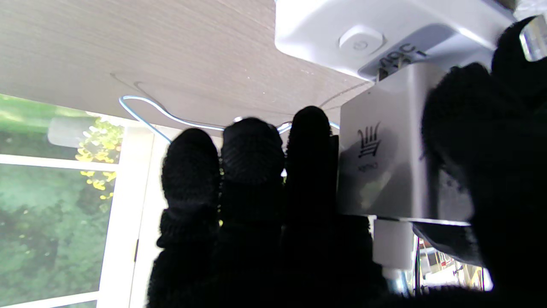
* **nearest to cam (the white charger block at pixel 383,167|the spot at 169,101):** The white charger block at pixel 383,167
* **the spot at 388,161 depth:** 8.3 cm
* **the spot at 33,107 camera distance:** 32.7 cm
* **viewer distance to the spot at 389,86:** 8.8 cm
